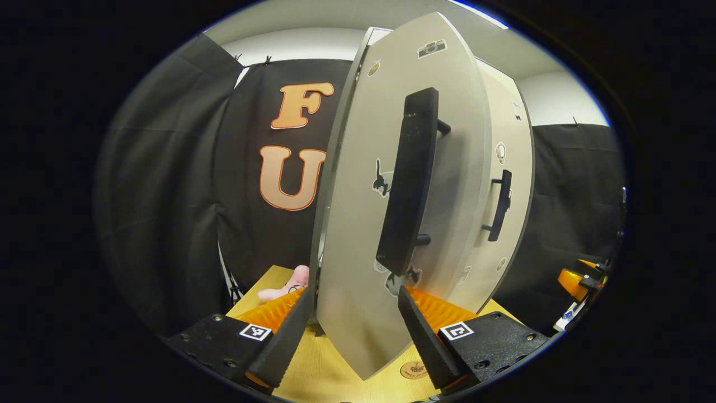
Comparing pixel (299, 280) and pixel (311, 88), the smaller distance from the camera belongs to pixel (299, 280).
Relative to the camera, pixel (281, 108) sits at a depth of 0.673 m.
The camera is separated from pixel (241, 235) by 0.733 m.
